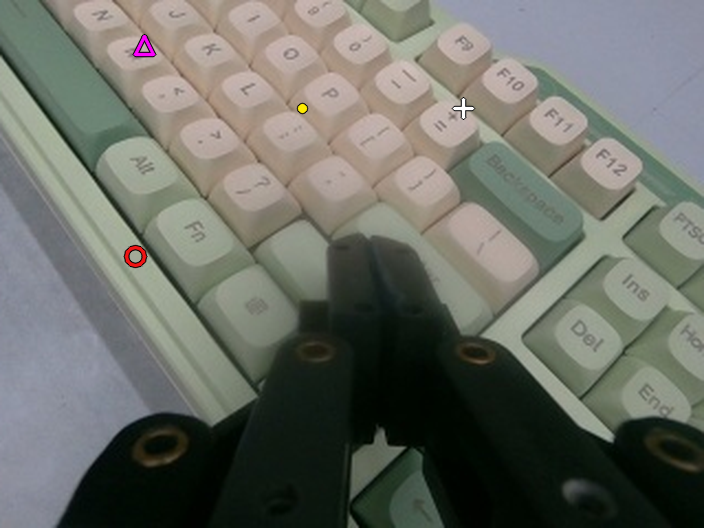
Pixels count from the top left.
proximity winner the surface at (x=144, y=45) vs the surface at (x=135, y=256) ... surface at (x=135, y=256)
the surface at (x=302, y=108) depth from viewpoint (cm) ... 14
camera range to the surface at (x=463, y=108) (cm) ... 14
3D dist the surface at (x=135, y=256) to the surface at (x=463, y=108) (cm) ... 10
